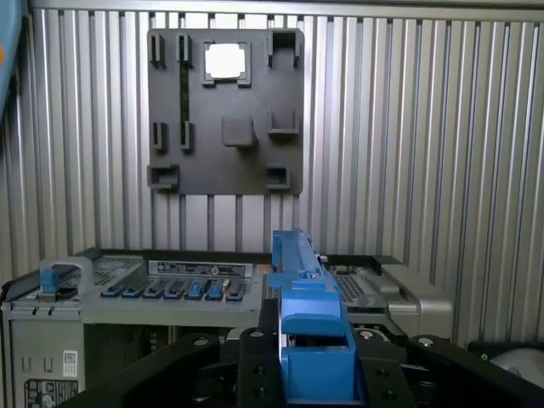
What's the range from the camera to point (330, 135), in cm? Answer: 46
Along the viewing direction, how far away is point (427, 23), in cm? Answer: 45
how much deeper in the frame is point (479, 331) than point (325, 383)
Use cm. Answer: 38
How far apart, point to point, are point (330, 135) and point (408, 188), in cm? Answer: 13
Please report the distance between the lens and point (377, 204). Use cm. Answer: 46
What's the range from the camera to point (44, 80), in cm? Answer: 45
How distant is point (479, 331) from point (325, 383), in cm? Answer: 49
